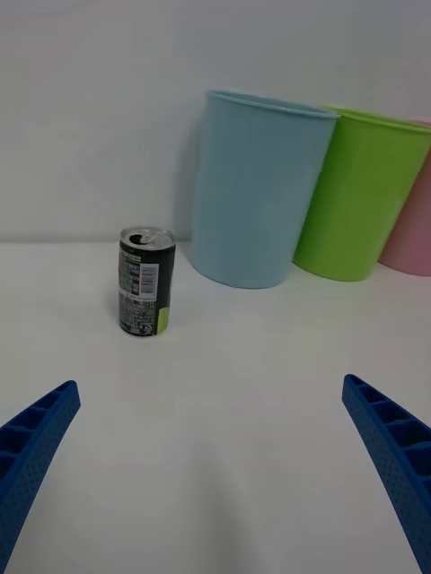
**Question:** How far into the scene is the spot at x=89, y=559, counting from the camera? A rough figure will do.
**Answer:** about 19 cm

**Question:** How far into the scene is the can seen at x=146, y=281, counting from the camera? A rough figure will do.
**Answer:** about 33 cm

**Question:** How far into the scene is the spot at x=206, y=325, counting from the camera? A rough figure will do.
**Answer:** about 40 cm

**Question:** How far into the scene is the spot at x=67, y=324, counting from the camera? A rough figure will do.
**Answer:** about 36 cm

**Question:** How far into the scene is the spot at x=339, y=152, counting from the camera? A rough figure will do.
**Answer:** about 46 cm

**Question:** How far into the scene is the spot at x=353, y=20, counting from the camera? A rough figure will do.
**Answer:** about 48 cm

